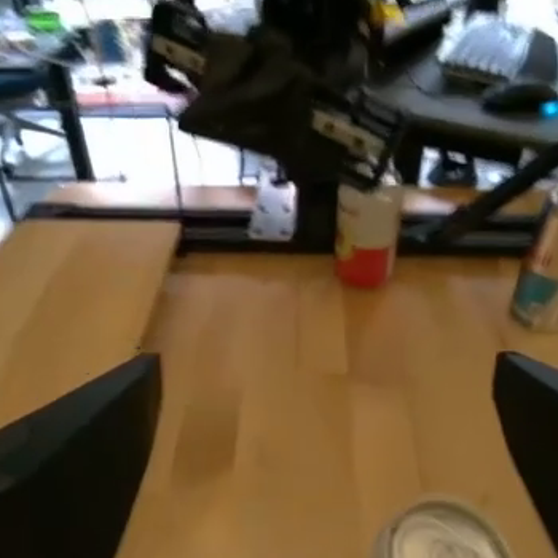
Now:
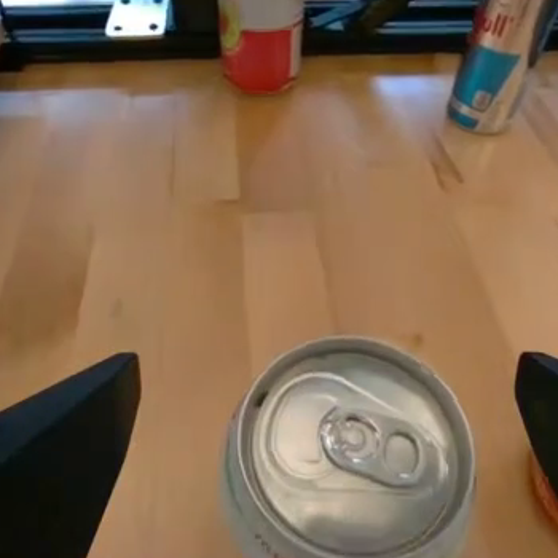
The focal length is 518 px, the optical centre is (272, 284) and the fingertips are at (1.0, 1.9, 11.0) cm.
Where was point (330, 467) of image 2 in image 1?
out of view
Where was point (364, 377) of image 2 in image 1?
[455, 525]
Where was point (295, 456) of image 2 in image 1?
out of view
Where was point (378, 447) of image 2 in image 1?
out of view
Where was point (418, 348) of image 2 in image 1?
[485, 506]
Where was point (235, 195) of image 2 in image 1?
[344, 370]
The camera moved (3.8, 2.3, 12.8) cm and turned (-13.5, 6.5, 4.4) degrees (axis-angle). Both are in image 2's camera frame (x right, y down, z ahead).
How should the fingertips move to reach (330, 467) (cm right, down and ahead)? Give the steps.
In image 1: out of view, so can't triangulate
Depth by eye ≈ 11.5 cm
Right of the camera = (x - centre x) · depth / focal length = (330 - 272) · 11.5 / 518 = 1.3 cm
Down from the camera = (y - centre y) · depth / focal length = (467 - 284) · 11.5 / 518 = 4.1 cm
From the fingertips = (right, down, depth) - fingertips = (1.3, 4.1, 11.5) - (1.0, 1.9, 11.0) = (0.3, 2.2, 0.5) cm
Between the fingers? no
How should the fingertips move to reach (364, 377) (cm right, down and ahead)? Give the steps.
In image 1: (455, 525)
Lens distortion: small, but there's too little parallax to triangulate reliably
Depth by eye ≈ 12.9 cm
Right of the camera = (x - centre x) · depth / focal length = (364 - 272) · 12.9 / 518 = 2.3 cm
Down from the camera = (y - centre y) · depth / focal length = (377 - 284) · 12.9 / 518 = 2.3 cm
From the fingertips = (right, down, depth) - fingertips = (2.3, 2.3, 12.9) - (1.0, 1.9, 11.0) = (1.3, 0.4, 1.9) cm
Between the fingers? no
